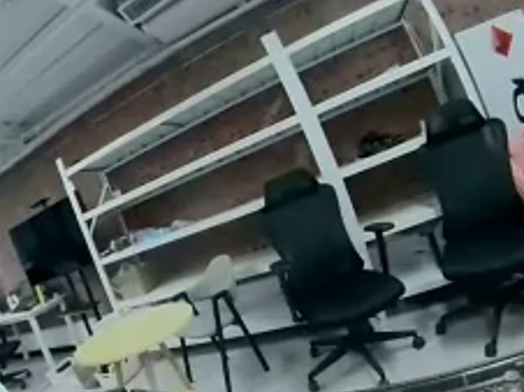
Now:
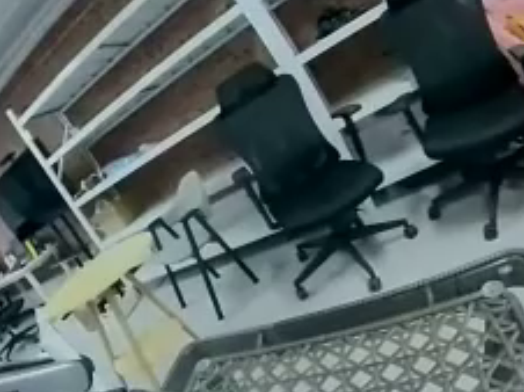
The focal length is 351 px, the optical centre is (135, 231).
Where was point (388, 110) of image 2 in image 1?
[412, 230]
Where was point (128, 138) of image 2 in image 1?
[163, 211]
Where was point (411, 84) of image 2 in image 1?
[435, 211]
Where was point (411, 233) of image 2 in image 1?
[419, 344]
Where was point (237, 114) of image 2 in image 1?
[280, 211]
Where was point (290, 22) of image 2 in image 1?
[335, 138]
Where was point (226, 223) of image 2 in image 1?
[247, 309]
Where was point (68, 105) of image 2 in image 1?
[111, 168]
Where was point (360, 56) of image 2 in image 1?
[391, 178]
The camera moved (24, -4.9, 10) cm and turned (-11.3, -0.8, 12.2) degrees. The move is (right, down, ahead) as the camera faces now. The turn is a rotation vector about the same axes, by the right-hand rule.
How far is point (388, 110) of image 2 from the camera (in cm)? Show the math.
Same point in image 1: (412, 230)
Lens distortion: too large to triangulate
Depth ≈ 200.8 cm
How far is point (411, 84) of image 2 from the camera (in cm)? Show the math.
Same point in image 1: (435, 211)
Lens distortion: too large to triangulate
Depth ≈ 144.2 cm
